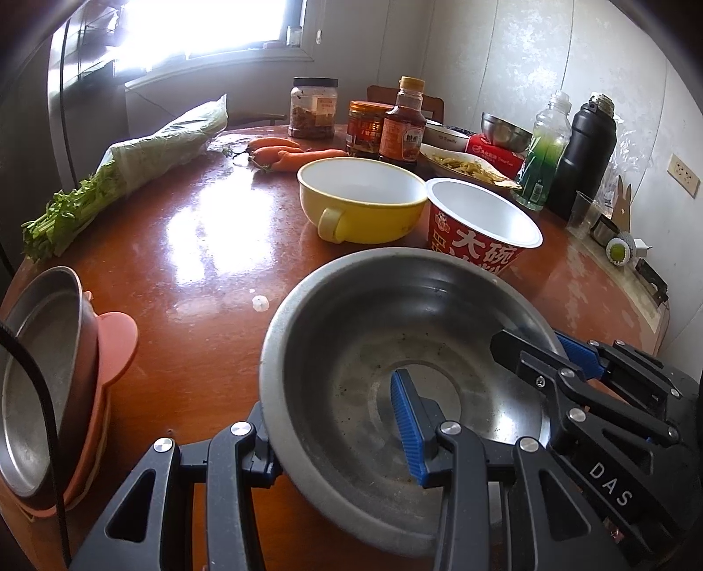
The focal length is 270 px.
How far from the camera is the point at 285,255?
20.1cm

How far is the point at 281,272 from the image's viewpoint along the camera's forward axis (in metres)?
0.187

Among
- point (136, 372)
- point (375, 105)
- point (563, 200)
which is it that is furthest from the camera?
point (563, 200)

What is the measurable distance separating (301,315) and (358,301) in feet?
0.135

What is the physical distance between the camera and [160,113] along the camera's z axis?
0.774 metres

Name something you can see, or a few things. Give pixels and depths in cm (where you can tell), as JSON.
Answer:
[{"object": "yellow bowl", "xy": [364, 197]}, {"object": "steel bowl", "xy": [395, 333], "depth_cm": 15.4}]

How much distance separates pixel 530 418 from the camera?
0.106 m

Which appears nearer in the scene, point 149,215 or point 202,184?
point 149,215

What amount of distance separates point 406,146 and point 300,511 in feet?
1.359

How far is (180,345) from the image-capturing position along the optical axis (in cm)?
13.6

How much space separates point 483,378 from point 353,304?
87 millimetres

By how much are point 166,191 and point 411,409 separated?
0.375m

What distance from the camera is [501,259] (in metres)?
0.178

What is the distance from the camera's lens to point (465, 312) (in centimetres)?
15.0

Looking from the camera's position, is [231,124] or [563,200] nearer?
[563,200]

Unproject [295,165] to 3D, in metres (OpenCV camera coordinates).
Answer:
(-0.068, -0.182, 0.308)

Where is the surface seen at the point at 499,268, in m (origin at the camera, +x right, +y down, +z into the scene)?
(0.118, -0.031, 0.187)

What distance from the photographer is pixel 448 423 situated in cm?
7.9
